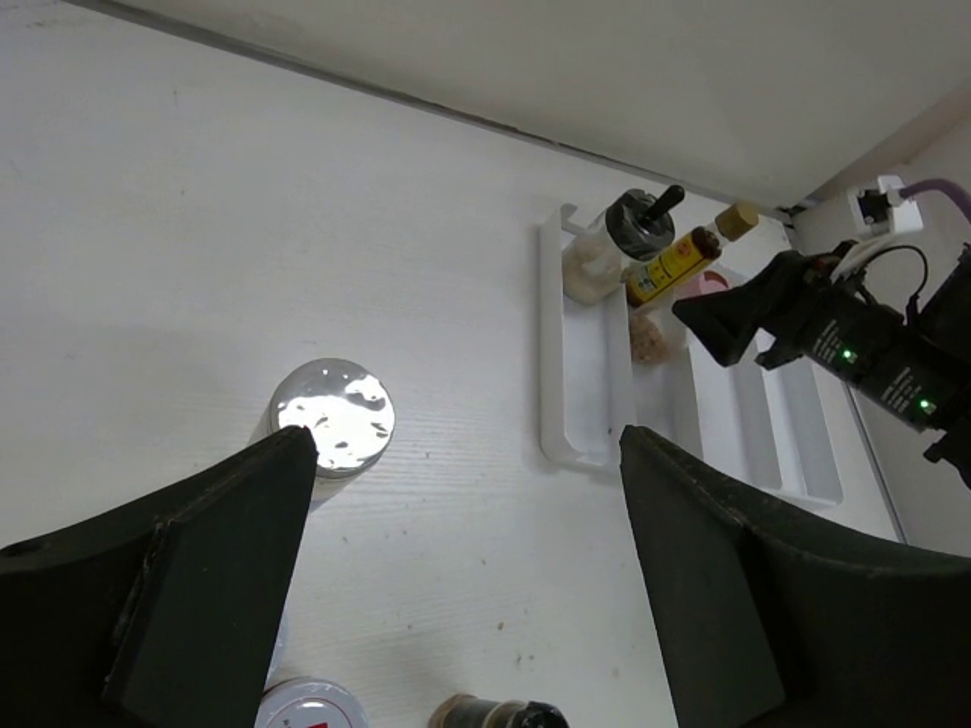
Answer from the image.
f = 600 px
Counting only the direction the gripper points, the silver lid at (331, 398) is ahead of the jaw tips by 9 cm.
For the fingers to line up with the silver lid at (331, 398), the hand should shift 7 cm to the left.
